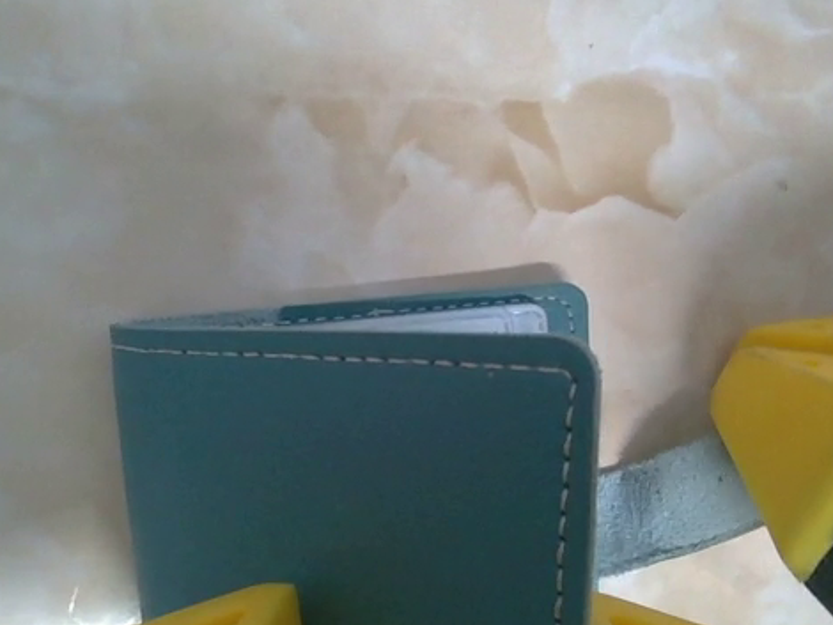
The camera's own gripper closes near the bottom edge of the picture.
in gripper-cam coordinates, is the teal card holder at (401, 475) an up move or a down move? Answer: Should be up.
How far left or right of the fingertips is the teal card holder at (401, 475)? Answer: Should be 0.003 metres to the left.
